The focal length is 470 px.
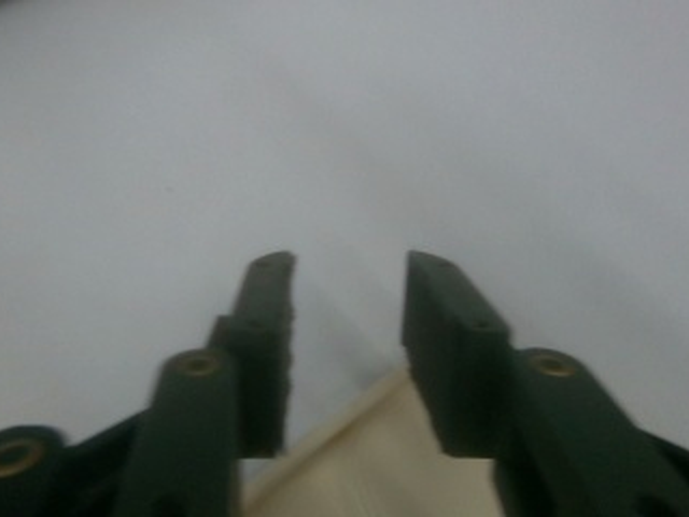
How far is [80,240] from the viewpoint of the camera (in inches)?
5.41

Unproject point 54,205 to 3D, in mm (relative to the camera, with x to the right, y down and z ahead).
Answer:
(-92, -17, 141)

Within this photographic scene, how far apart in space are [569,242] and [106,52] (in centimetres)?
17.3

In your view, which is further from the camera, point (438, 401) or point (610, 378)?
point (610, 378)

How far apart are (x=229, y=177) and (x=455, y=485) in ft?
0.362

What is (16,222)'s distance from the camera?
0.451 feet

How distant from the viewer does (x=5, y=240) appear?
0.135m

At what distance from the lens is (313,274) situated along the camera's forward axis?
0.458 feet

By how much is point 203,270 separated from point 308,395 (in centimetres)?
4.8

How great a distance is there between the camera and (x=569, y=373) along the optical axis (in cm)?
6.9

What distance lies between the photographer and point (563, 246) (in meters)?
0.150

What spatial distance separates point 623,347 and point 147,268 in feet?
0.459

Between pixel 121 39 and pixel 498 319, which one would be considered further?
pixel 121 39

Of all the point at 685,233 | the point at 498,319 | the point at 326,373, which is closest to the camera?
the point at 498,319

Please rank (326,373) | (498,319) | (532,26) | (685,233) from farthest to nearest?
(532,26) > (685,233) > (326,373) > (498,319)

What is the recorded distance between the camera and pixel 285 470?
0.389 ft

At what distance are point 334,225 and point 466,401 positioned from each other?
0.083 m

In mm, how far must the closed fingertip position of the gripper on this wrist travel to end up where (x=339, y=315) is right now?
25

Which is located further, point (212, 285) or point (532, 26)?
point (532, 26)

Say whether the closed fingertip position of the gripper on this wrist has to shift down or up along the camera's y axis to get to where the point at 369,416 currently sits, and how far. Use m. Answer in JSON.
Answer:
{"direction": "down", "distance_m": 0.036}

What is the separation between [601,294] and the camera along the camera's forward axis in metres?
0.145

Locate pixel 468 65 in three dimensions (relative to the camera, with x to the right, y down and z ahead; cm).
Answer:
(4.5, -7.1, 17.6)

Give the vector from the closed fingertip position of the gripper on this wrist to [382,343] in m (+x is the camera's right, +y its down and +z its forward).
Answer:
(0.011, 0.017, 0.021)

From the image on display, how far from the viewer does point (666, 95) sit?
177 mm

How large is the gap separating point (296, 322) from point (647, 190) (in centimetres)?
12.2

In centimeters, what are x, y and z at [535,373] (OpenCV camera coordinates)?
(2.7, 1.6, 6.8)

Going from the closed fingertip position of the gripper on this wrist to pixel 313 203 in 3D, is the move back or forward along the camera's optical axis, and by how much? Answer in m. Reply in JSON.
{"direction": "forward", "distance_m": 0.036}
